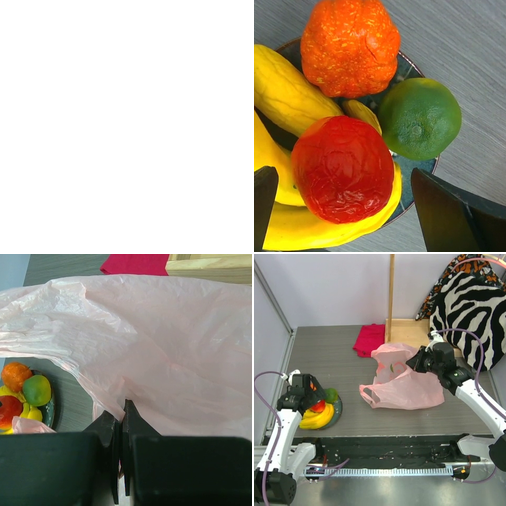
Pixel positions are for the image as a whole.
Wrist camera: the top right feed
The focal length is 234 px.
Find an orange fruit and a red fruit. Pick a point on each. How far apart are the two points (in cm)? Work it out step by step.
Orange fruit: at (349, 44), depth ≈ 15.8 cm
Red fruit: at (342, 169), depth ≈ 14.1 cm
Gap in the image plane ≈ 8.3 cm
Depth gap = 15.8 − 14.1 = 1.7 cm
Total distance = √(gap in the image plane² + depth gap²) = √(8.3² + 1.7²) = 8.5 cm
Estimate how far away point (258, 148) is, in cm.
16.3
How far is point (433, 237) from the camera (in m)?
0.11
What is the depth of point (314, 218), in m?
0.19
